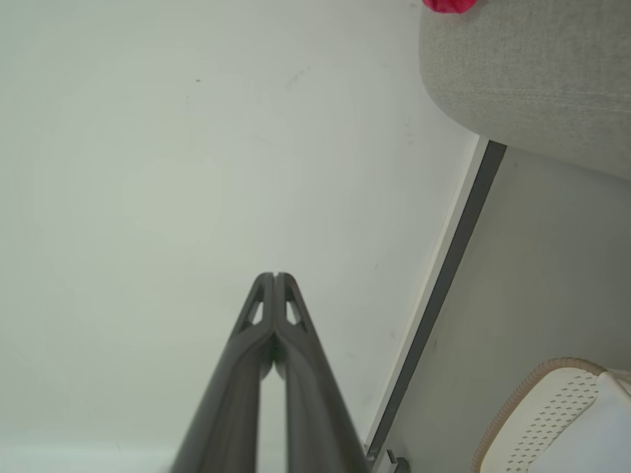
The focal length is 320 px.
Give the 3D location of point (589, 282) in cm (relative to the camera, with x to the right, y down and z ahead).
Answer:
(40.4, 6.8, 50.4)

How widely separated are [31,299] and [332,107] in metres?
0.758

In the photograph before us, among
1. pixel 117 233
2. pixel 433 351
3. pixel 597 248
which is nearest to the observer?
pixel 597 248

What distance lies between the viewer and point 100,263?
2.096 ft

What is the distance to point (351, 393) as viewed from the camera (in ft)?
3.033

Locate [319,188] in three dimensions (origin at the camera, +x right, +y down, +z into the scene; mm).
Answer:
(6, -95, 651)

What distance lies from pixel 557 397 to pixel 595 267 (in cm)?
20.3

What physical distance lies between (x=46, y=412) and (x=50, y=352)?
0.249 m

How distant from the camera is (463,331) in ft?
2.476

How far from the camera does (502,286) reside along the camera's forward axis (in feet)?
2.183

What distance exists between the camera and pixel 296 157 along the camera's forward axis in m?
0.619

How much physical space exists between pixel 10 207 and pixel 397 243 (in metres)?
0.789

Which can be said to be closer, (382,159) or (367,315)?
(382,159)

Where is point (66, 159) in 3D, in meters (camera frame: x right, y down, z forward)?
(-0.450, -0.142, 0.546)

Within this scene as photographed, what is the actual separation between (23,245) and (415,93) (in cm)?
81.4

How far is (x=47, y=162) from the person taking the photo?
0.542 metres

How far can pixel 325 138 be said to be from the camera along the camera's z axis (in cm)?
61.3

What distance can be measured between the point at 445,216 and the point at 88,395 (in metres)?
1.019

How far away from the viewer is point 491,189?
71.7cm

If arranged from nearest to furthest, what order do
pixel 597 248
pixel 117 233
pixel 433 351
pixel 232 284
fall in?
1. pixel 597 248
2. pixel 117 233
3. pixel 232 284
4. pixel 433 351

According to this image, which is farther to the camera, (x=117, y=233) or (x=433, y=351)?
(x=433, y=351)

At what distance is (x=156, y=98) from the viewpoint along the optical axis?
538 mm

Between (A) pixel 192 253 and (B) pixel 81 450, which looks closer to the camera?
(A) pixel 192 253
